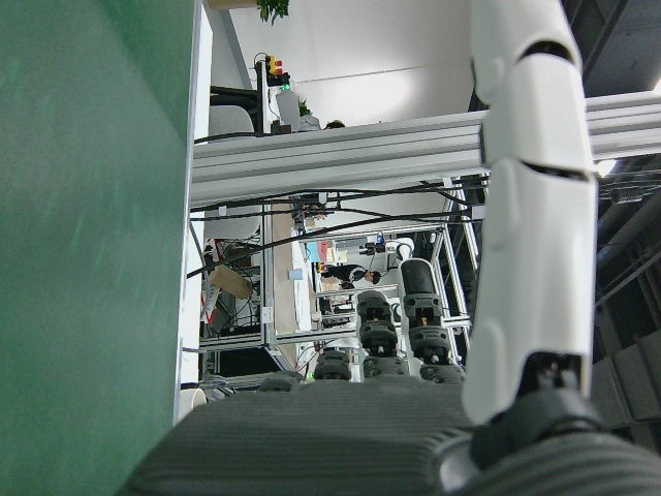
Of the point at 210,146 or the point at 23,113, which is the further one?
the point at 210,146

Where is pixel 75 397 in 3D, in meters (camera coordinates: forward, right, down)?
(0.172, -0.092, 0.053)

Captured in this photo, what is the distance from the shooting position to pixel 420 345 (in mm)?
223

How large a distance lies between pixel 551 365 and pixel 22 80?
0.570 ft

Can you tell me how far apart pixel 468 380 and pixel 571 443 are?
0.057ft

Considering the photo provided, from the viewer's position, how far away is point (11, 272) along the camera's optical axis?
143 mm

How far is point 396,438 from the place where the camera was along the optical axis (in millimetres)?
81

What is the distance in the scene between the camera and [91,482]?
177mm

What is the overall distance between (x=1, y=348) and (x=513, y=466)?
139 mm

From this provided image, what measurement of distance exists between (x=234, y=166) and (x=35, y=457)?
38.2cm

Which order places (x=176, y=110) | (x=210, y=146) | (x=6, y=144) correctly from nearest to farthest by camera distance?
(x=6, y=144) < (x=176, y=110) < (x=210, y=146)

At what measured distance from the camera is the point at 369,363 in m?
0.214

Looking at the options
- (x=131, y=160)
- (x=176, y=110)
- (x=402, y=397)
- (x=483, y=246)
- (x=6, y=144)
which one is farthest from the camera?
(x=176, y=110)

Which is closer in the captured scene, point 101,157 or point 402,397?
point 402,397

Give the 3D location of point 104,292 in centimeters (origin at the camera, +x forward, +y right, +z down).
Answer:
(19.8, -9.4, 1.7)

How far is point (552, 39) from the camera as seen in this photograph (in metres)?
0.066

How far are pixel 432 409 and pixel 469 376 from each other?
20 millimetres

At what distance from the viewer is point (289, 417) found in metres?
0.091

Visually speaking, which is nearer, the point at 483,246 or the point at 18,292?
the point at 483,246

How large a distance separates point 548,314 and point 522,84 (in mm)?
31

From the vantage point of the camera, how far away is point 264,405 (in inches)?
3.78

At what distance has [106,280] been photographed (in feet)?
0.659

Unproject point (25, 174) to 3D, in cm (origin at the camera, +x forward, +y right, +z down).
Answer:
(15.2, -9.8, -2.5)
